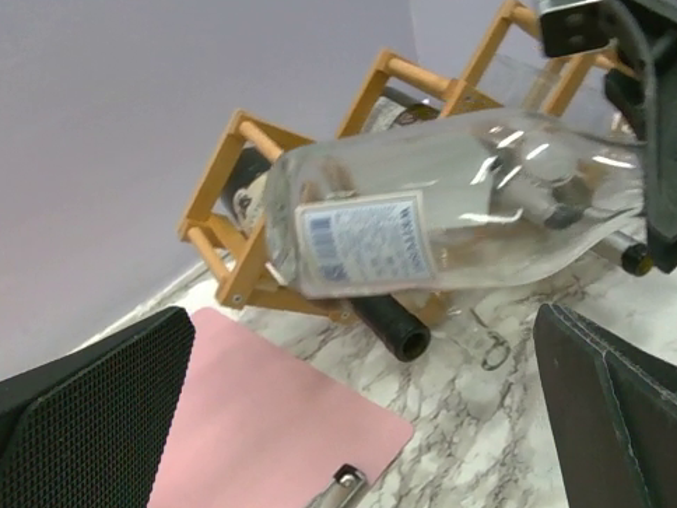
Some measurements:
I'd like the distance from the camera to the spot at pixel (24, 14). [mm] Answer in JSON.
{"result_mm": 568}
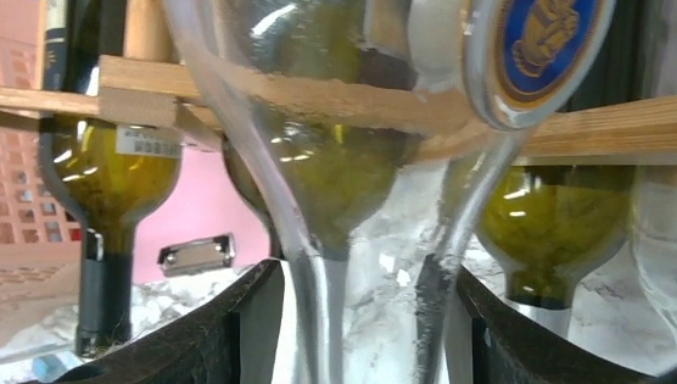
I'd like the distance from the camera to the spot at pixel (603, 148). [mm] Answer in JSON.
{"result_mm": 93}
